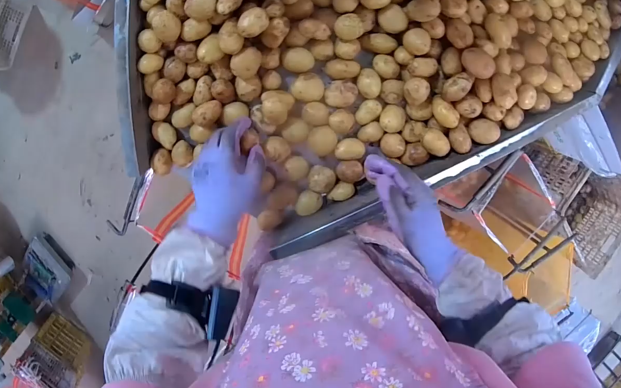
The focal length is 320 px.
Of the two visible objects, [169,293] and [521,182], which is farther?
[521,182]

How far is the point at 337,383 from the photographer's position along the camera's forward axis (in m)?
0.20

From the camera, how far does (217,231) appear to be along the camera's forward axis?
37.4 centimetres

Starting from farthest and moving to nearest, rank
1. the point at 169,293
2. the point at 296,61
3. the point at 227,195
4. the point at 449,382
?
1. the point at 296,61
2. the point at 227,195
3. the point at 169,293
4. the point at 449,382

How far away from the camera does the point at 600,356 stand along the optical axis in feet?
5.78

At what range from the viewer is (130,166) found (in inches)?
16.82

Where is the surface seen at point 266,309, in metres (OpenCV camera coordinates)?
(-0.047, 0.120, 0.319)

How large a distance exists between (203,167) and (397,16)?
0.34 metres

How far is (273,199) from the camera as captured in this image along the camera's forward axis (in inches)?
20.20

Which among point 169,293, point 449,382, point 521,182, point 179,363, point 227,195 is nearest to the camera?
point 449,382

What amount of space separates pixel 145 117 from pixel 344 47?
1.063ft

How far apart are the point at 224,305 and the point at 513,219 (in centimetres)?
87.8

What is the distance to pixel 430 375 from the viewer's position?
20.8 centimetres

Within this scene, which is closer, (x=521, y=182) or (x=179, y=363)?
(x=179, y=363)

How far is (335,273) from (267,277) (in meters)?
0.10

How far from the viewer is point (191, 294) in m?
0.34

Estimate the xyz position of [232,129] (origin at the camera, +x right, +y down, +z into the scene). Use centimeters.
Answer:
(-10.0, -8.3, 39.7)

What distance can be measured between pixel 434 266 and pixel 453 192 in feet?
2.62

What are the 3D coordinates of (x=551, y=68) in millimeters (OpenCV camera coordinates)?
(429, -230, 421)

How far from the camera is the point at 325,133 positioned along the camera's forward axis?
475 millimetres

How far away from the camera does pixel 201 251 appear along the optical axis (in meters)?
0.36

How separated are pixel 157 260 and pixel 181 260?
32mm

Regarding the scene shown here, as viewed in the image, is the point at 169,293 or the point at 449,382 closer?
the point at 449,382
